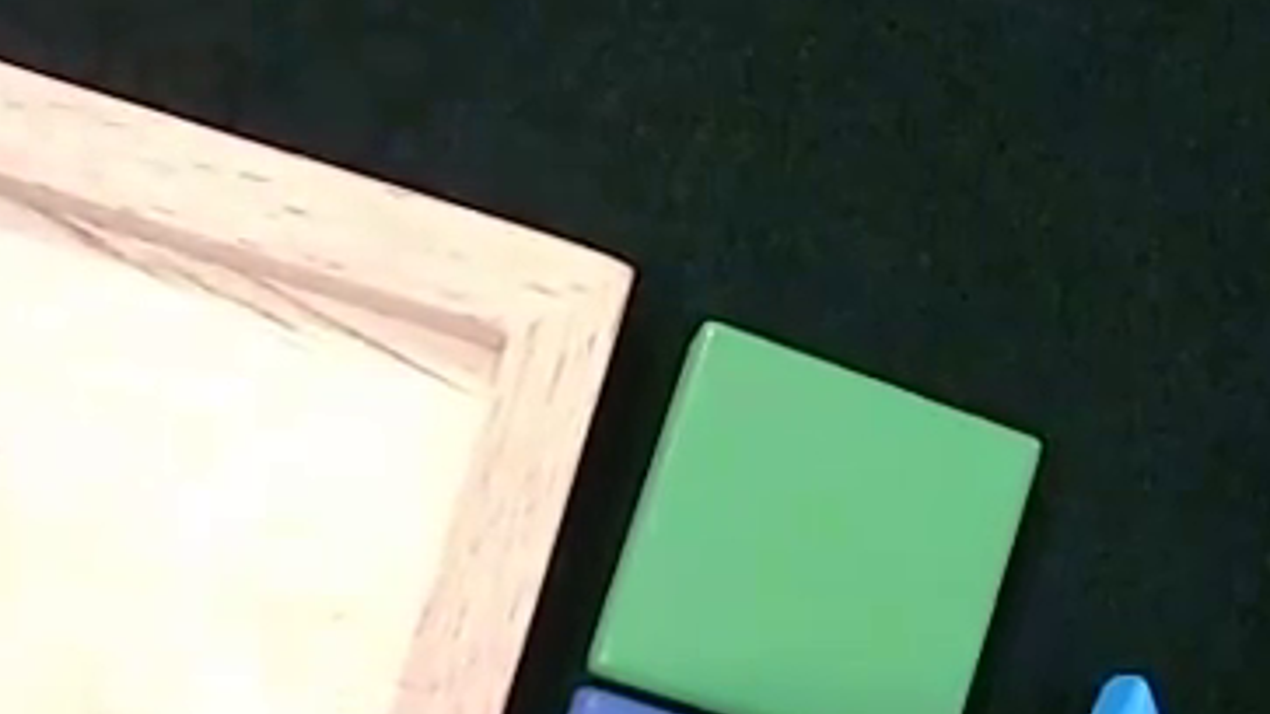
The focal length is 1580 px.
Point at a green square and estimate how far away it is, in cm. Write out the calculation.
Position in the image: (827, 516)
Edges: (645, 495), (991, 608)
Apparent size = √((991 - 645)² + (608 - 495)²) = 364 px
Real size ≈ 3.5 cm
Depth = focal length · real size / apparent size = 1580 · 3.5 / 364 = 15.2 cm
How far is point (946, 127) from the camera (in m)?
0.164
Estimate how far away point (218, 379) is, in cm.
15.0
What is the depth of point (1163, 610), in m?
0.164
